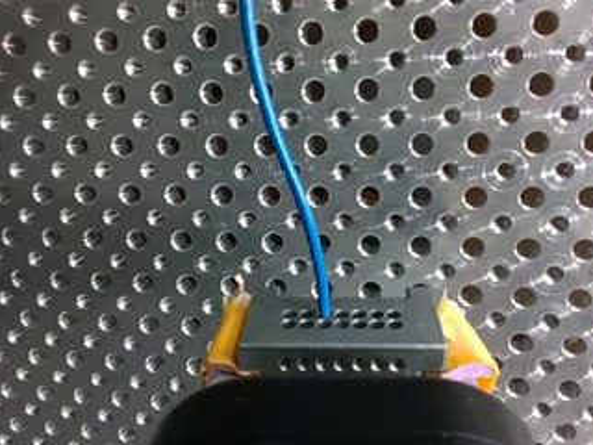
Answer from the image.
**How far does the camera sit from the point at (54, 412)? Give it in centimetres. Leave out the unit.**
28.3

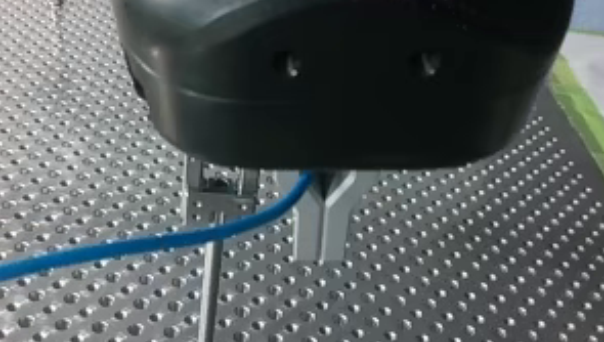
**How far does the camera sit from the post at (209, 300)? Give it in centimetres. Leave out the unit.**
30.0

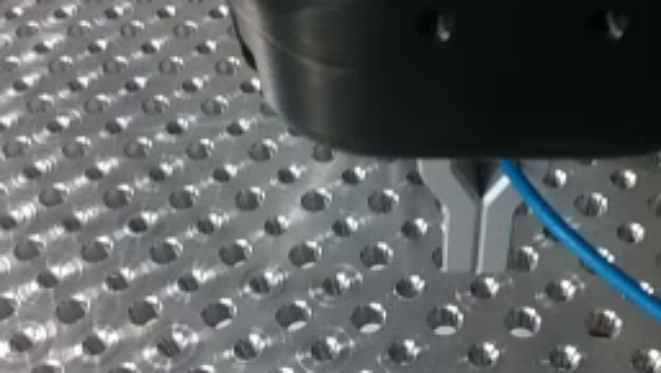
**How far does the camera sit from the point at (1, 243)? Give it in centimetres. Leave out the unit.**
24.0

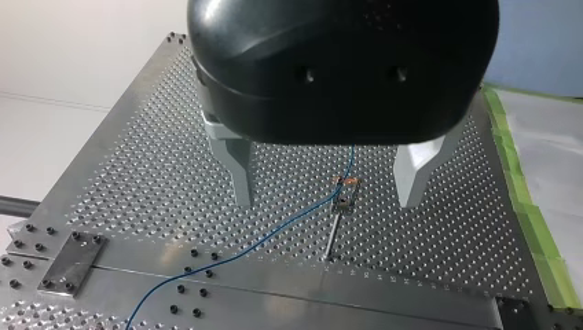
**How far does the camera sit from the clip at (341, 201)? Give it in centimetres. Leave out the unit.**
55.8

